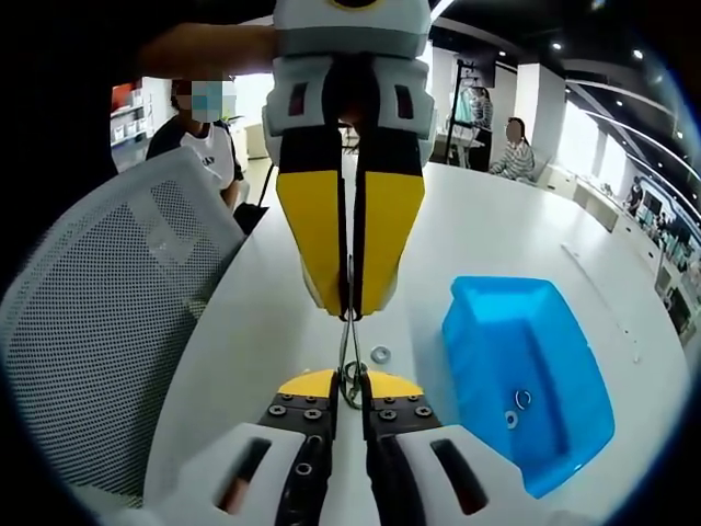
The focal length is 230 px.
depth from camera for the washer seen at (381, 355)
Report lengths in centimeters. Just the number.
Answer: 17.0
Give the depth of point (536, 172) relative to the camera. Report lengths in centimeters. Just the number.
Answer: 155.4
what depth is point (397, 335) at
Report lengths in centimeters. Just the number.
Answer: 18.5
